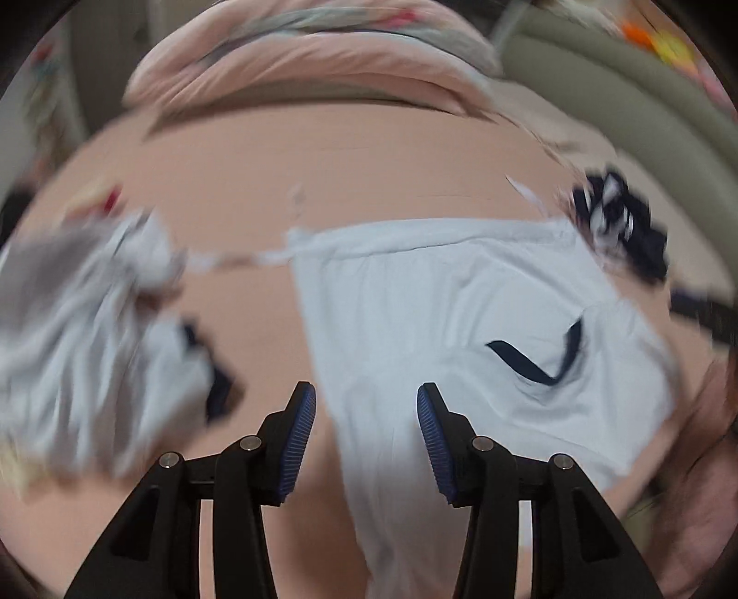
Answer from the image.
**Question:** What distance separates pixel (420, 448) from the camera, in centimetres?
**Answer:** It's 16.5 cm away.

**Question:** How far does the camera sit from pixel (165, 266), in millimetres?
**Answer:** The depth is 187 mm.

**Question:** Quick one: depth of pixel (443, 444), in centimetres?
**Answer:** Maybe 7.9 cm.

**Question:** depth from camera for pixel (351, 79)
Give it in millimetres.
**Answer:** Estimated at 492 mm.

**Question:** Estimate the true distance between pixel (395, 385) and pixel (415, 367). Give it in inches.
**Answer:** Roughly 0.8 in.

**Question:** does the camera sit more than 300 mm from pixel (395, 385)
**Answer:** No.

